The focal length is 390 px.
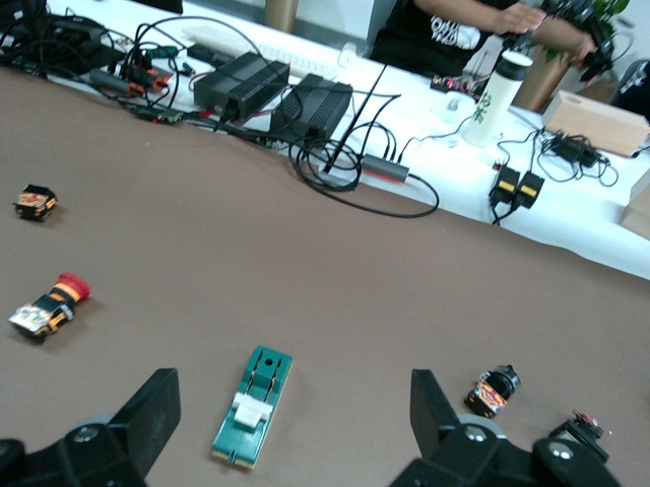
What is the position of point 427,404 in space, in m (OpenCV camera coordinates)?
(0.032, 0.050, 0.125)

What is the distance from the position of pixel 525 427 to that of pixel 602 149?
101.7cm

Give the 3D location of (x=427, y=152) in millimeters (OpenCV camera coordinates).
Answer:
(233, -224, 924)

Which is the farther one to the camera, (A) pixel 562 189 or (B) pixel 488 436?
(A) pixel 562 189

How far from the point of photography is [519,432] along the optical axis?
0.47m

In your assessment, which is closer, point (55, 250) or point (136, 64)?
point (55, 250)

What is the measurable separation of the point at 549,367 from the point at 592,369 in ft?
0.23

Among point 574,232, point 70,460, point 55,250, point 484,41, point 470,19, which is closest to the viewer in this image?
point 70,460

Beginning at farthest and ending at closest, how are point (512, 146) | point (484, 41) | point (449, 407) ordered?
point (484, 41)
point (512, 146)
point (449, 407)

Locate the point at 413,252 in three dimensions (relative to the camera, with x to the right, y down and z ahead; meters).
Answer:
(0.143, 0.007, 0.656)

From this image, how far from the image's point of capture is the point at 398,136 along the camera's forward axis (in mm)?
953

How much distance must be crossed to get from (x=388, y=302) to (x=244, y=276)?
0.21 metres

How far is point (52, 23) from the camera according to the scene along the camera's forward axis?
82.5 centimetres

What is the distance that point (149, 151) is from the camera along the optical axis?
707mm

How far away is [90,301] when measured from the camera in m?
0.48

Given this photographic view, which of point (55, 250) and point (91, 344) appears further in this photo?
point (55, 250)

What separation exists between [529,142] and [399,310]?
79.5 cm

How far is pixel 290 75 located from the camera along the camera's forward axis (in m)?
1.07

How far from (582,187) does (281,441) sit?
3.103ft

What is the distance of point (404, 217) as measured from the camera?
2.349ft

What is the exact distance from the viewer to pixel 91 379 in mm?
415

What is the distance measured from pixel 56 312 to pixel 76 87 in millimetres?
595

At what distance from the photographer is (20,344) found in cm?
42.5
